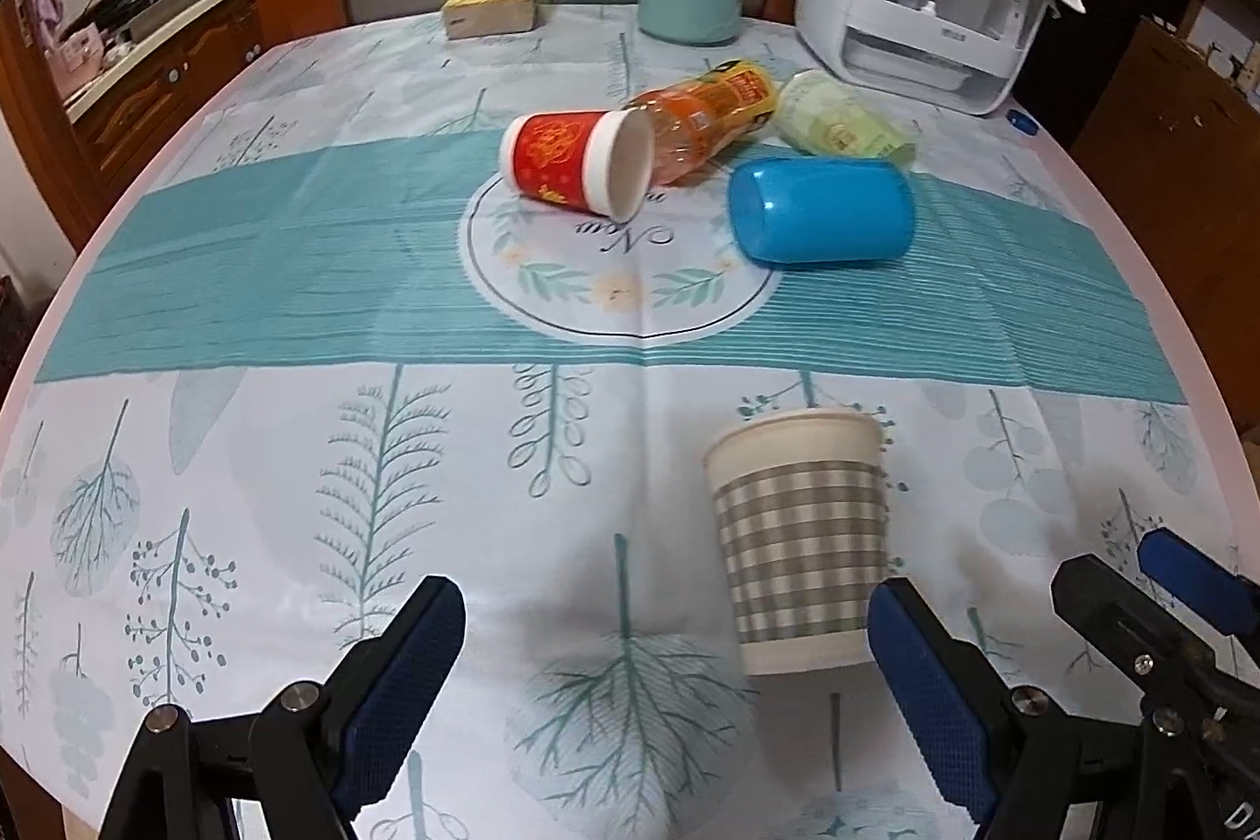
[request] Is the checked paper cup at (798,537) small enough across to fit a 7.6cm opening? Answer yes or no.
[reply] yes
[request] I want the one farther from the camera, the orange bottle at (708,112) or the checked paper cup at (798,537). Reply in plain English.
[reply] That's the orange bottle.
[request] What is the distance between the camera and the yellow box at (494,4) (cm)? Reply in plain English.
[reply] Estimated at 43.8cm.
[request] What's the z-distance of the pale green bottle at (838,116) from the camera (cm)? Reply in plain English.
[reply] Its depth is about 33.2cm.
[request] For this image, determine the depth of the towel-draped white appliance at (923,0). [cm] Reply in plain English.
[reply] That's 38.0cm.
